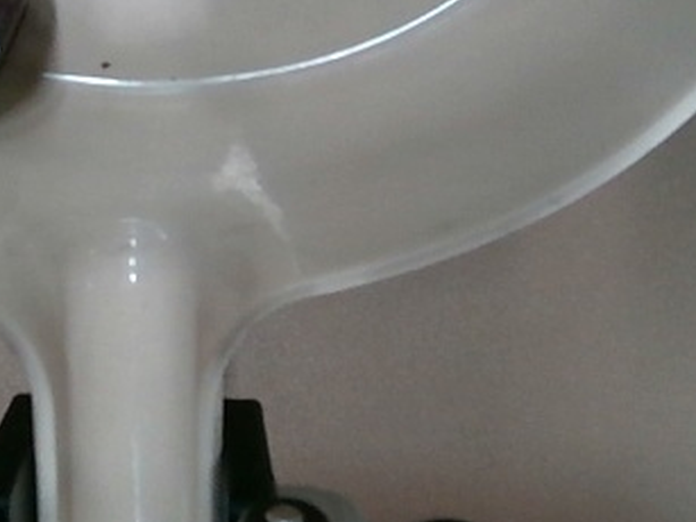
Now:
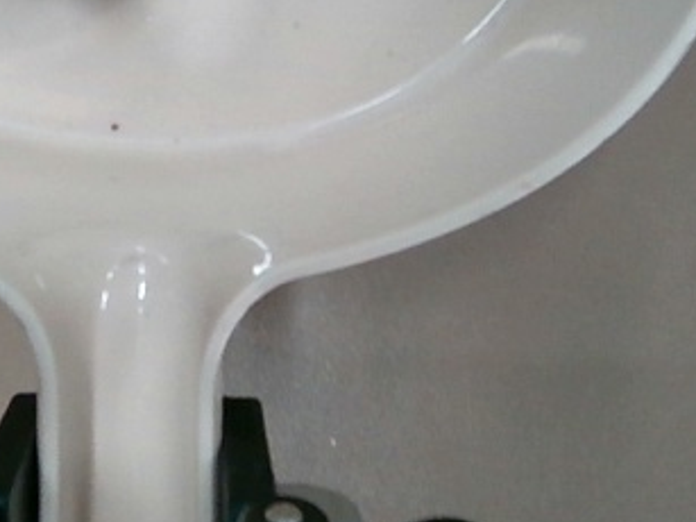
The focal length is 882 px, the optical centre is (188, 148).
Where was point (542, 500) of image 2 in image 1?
[397, 274]
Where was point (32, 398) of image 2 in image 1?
on the gripper
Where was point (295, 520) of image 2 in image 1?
on the gripper
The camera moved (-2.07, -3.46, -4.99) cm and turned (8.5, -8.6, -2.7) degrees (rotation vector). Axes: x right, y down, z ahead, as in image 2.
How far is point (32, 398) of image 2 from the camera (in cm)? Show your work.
Same point in image 1: it moves with the camera, so can't triangulate
Estimated depth ≈ 16.0 cm
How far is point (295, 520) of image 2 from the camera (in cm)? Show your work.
Same point in image 1: it moves with the camera, so can't triangulate
Estimated depth ≈ 11.6 cm
